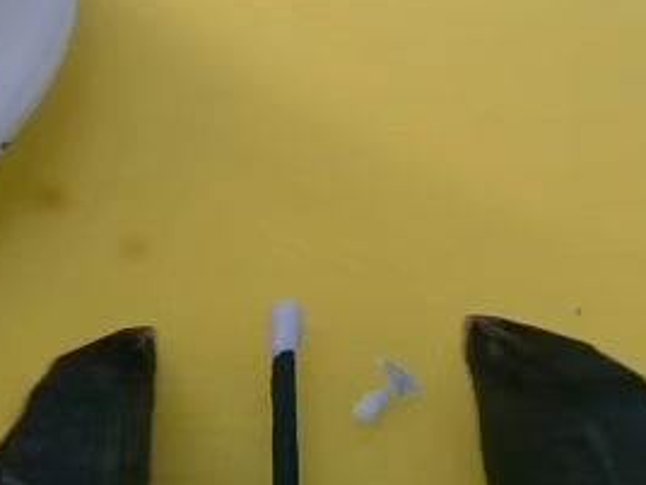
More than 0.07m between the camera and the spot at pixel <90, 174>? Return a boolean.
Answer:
True
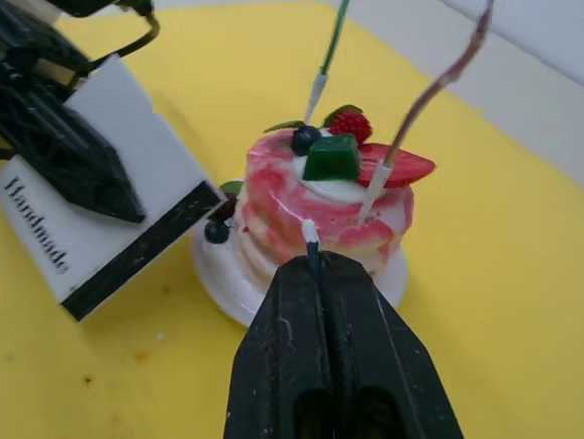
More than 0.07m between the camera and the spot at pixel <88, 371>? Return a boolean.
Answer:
True
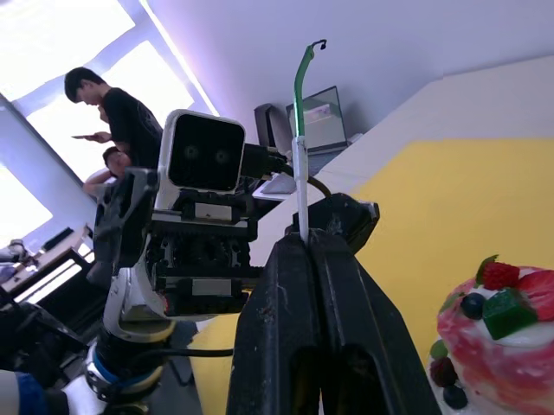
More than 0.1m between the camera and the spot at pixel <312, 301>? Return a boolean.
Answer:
False
